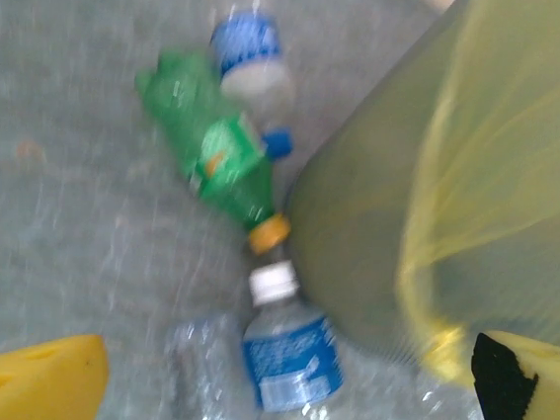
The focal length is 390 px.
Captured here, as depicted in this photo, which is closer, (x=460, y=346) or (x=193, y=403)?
(x=460, y=346)

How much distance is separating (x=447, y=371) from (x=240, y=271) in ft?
0.590

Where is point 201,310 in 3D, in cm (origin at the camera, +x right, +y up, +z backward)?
(-5.9, -7.6, -29.2)

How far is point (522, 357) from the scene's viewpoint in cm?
7.4

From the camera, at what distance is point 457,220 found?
0.139 metres

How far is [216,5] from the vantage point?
37.3cm

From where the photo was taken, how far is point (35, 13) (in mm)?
305

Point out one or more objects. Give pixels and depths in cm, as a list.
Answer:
- orange cap (269,233): 28.6 cm
- yellow bag (504,169): 11.8 cm

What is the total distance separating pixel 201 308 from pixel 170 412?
72mm

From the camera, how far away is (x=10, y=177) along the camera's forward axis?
0.878 feet

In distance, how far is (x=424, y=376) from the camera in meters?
0.347

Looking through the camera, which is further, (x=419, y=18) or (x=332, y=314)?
(x=419, y=18)

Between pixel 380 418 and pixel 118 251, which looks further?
pixel 380 418

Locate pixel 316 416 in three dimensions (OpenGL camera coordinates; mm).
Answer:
(27, -151, -282)

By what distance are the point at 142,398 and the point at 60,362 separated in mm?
213

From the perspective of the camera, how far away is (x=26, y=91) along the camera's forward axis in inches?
11.28

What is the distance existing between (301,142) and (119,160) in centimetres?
16.2

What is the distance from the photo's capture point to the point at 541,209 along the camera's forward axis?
4.25 inches
